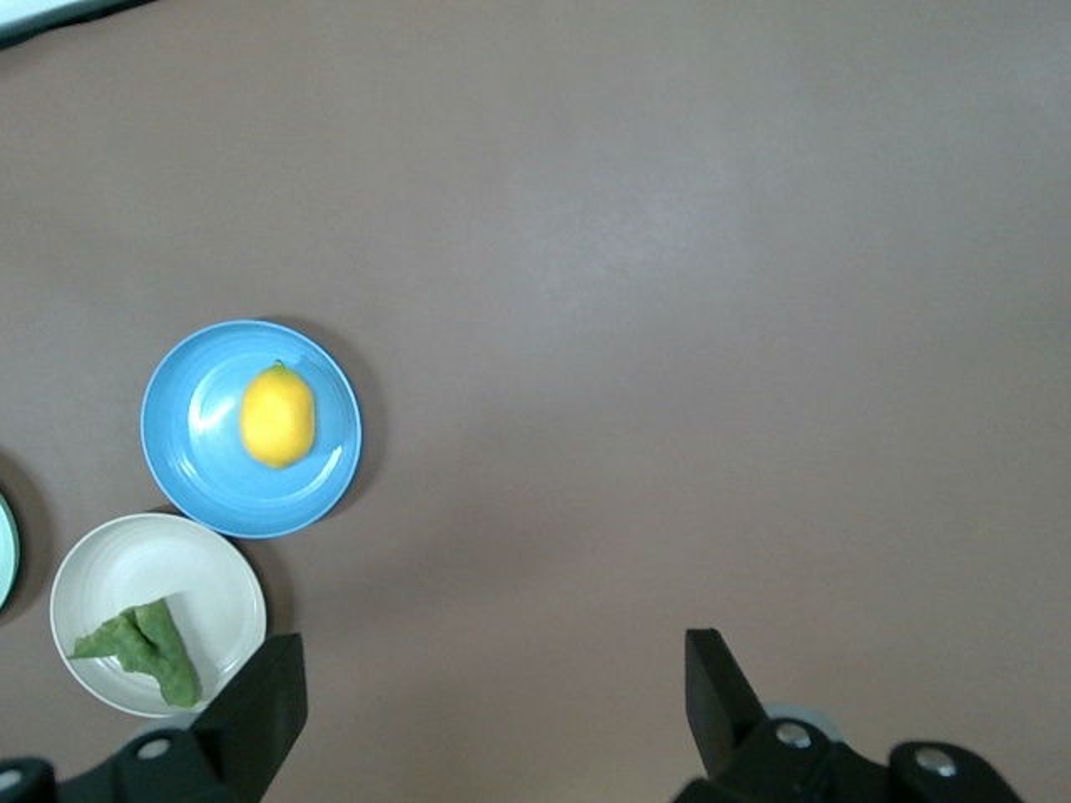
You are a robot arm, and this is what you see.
Input: Would you be wrong to say the beige plate at pixel [153, 571] is in neither the centre nor the left of the picture?
Output: yes
Input: Counting pixel rows from the top of the image, which of the lemon at pixel [280, 417] or the lettuce at pixel [148, 646] has the lower row index?
Output: the lemon
Input: If the photo were read like a map with north at the top, which of the lemon at pixel [280, 417] or the lettuce at pixel [148, 646] would be further south?
Output: the lettuce
